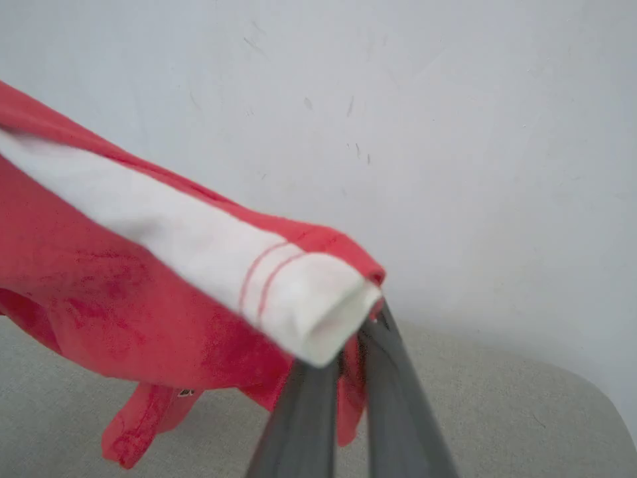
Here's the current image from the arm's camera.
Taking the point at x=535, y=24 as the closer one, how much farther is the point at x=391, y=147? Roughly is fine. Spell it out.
one hundred thirty-five millimetres

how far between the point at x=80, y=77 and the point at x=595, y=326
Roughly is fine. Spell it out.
nine hundred seventy-three millimetres

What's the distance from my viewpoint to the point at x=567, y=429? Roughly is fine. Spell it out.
three hundred fifty-one millimetres

